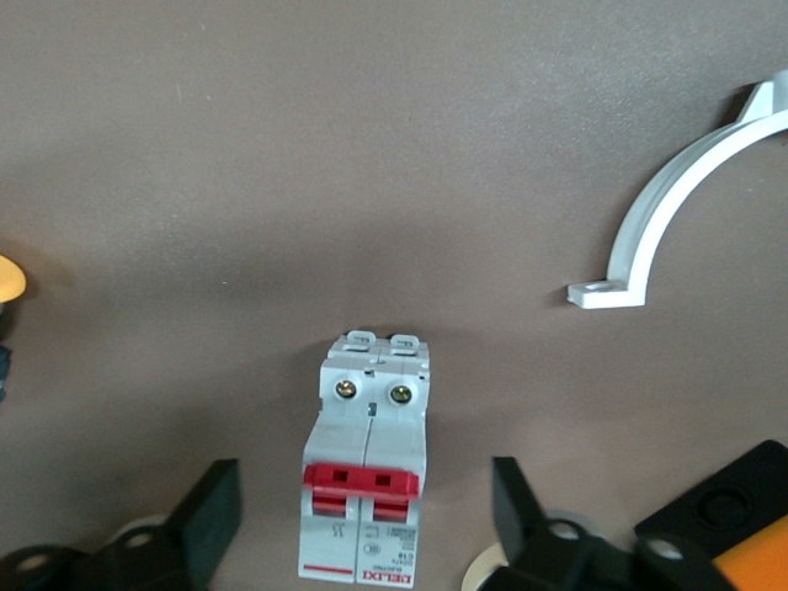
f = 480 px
Is the fingertip distance to the white arc clamp at pixel x=761, y=120 shorter than 110 millimeters?
no
Tell me the gap between the fingertips and the circuit breaker at pixel x=365, y=454.
32 millimeters
